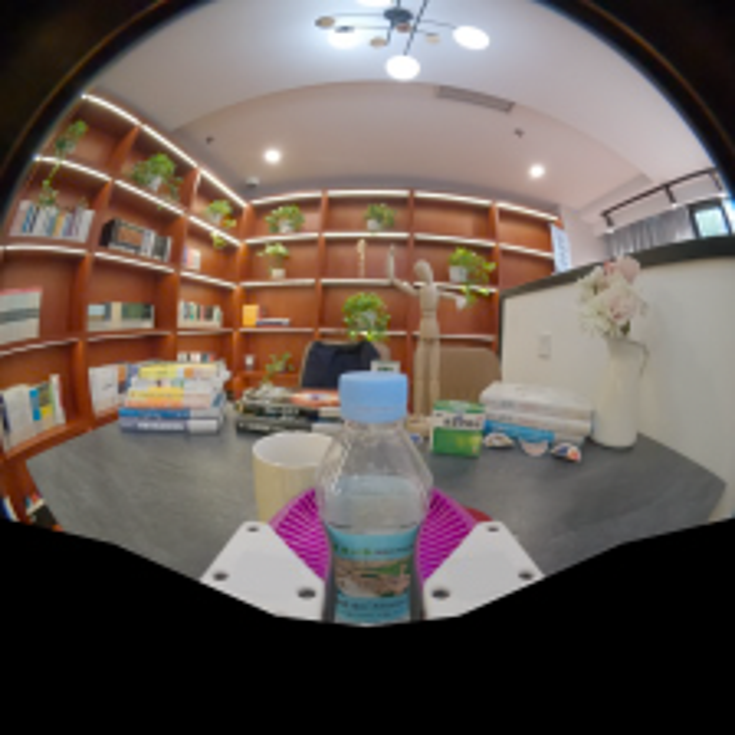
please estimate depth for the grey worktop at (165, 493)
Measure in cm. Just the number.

25.2

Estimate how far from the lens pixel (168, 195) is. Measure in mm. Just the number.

1268

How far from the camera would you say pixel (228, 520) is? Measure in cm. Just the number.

24.0

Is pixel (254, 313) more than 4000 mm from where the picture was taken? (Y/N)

N.

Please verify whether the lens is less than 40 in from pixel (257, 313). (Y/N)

N.

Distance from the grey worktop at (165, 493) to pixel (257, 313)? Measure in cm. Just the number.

250.9

